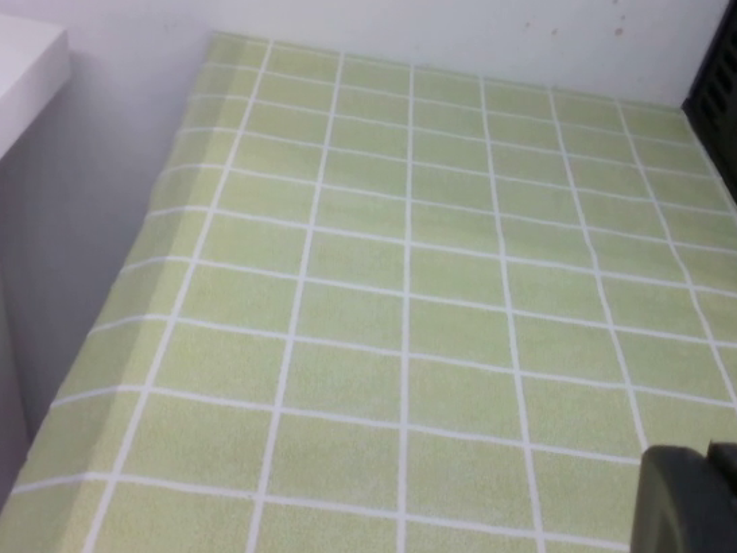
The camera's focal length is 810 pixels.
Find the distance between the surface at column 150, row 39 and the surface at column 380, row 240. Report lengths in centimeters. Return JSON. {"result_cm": 22.7}
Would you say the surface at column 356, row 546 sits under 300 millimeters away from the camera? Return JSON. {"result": true}
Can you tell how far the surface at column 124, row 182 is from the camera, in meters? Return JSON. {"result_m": 0.561}
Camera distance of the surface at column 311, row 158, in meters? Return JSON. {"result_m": 0.406}
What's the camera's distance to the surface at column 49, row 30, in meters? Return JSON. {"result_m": 0.484}
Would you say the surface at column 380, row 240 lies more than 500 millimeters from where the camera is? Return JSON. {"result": false}
